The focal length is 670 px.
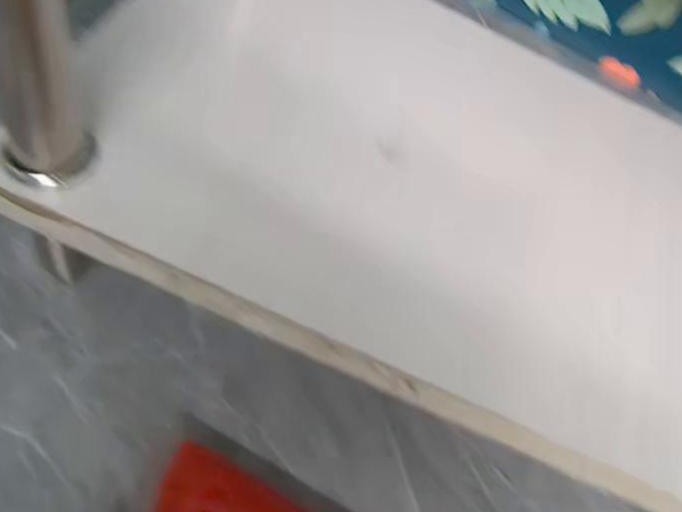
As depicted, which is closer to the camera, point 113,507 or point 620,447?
point 620,447

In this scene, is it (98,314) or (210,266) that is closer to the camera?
(210,266)

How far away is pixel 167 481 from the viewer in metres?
0.249

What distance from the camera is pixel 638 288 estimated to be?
0.915 ft

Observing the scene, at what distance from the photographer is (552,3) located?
48.2cm

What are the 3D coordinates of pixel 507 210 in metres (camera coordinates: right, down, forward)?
(0.074, -0.019, 0.286)

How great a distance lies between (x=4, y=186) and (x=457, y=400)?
168 mm

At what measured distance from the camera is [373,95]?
305mm

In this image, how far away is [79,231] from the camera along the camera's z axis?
0.813 ft

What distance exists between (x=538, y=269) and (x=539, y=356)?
38mm

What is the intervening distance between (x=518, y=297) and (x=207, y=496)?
130mm

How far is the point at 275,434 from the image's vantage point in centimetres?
28.8

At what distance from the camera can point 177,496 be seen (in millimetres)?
244

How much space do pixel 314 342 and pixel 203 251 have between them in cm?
4.9

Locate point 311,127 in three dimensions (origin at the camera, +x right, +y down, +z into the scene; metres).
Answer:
(-0.010, -0.051, 0.287)

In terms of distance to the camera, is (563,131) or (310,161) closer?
(310,161)

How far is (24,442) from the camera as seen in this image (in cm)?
27.1

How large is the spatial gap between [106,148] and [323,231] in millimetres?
83

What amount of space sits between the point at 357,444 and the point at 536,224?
0.116 m

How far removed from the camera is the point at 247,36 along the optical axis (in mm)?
307

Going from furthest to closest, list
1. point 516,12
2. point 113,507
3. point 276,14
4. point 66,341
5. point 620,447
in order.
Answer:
point 516,12, point 276,14, point 66,341, point 113,507, point 620,447

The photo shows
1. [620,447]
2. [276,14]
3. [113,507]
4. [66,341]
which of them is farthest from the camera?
[276,14]

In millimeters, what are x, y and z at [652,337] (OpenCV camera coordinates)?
(132, 32, 267)
